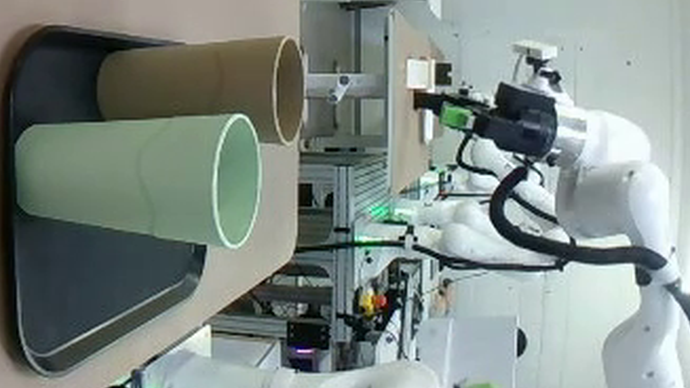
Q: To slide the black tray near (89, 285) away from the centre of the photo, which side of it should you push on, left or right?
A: right
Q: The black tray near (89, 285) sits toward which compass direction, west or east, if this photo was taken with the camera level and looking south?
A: east
